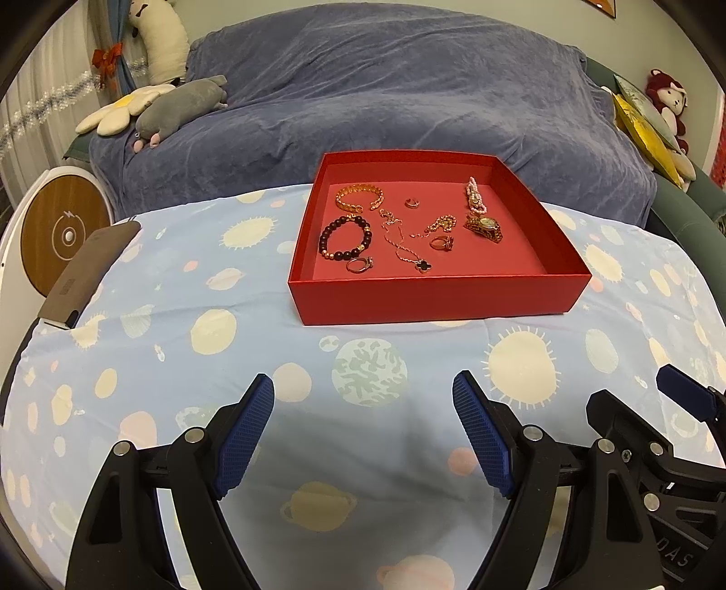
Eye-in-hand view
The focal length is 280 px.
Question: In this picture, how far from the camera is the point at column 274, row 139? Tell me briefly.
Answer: Maybe 26.3 in.

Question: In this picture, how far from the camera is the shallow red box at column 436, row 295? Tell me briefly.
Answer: Maybe 7.6 in.

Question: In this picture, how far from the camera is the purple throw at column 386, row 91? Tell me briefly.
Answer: Maybe 31.1 in.

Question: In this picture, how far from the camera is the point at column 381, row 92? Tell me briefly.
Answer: Maybe 31.1 in.

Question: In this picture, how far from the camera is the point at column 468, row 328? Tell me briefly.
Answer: Maybe 8.3 in.

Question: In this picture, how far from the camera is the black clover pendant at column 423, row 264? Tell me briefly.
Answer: Maybe 10.0 in.

